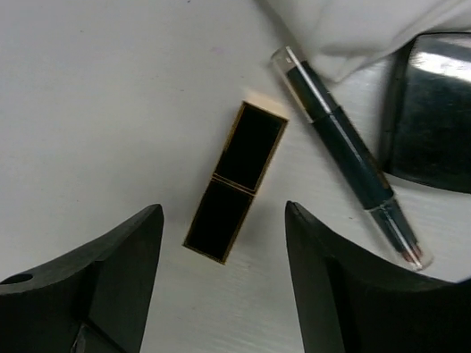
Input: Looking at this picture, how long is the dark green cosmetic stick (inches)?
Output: 4.8 inches.
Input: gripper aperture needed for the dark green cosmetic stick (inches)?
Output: 0.6 inches.
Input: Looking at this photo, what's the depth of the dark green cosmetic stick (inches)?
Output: 6.4 inches.
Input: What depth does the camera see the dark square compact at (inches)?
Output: 5.8 inches.
